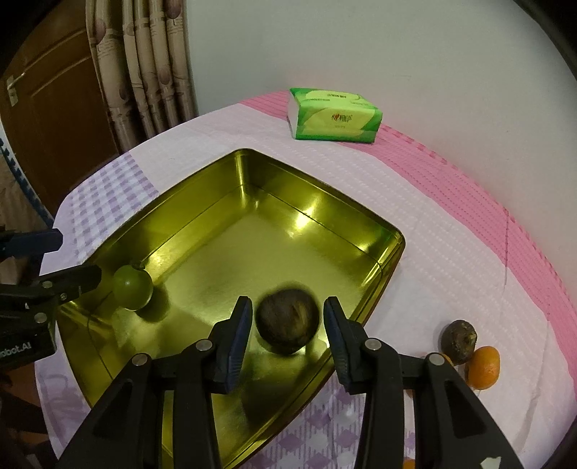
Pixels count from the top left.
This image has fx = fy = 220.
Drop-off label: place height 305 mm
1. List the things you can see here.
A gold tray, round fruits, a green tissue pack, a patterned tablecloth, a curtain, a brown door and black gripper parts.
2. Does the gold metal tray at pixel x=234, y=259 or the dark round fruit at pixel x=289, y=326 sit farther from the camera?
The gold metal tray.
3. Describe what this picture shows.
A robot gripper reaches over a shiny gold tray holding a green round fruit and a dark round object, on a cloth-covered table.
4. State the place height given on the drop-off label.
305 mm
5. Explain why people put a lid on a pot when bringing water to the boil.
The lid traps heat and steam, so the water boils faster and uses less energy.
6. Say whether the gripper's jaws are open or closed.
Open
